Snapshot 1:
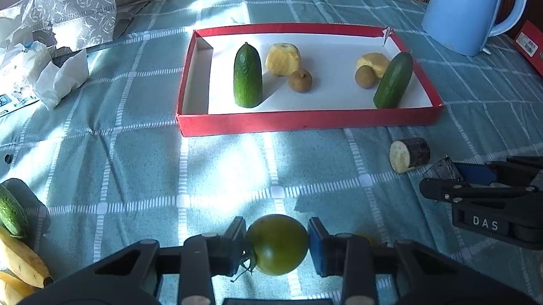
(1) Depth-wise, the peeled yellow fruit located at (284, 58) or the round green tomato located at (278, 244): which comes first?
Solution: Looks like the round green tomato.
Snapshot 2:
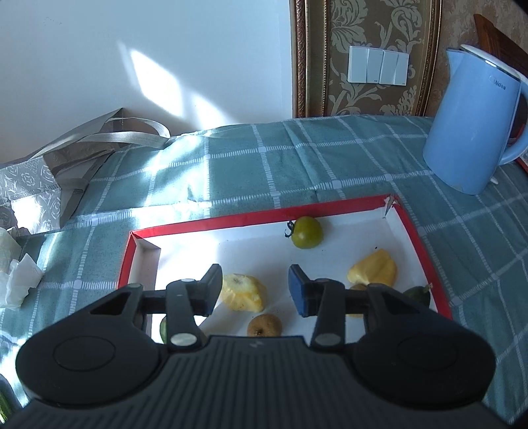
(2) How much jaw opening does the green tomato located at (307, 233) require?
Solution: I'd put it at 3.3 cm.
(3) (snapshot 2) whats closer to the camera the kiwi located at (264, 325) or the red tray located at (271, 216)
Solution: The kiwi.
